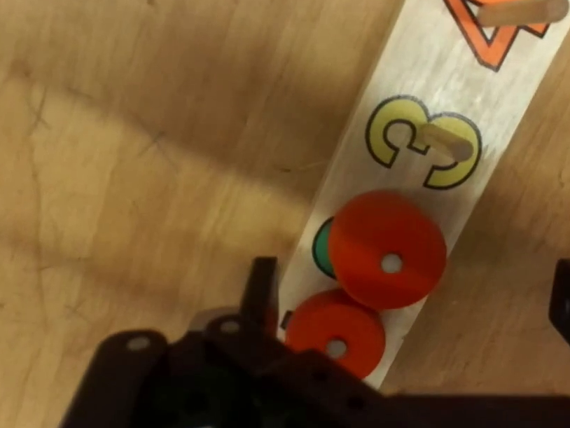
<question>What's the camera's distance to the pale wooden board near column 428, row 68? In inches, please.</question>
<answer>6.6 inches</answer>
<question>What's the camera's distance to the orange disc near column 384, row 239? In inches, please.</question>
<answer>6.4 inches</answer>
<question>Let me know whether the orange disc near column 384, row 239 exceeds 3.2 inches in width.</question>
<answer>Nope</answer>
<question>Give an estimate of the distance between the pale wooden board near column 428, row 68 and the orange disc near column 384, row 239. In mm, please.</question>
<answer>58 millimetres</answer>
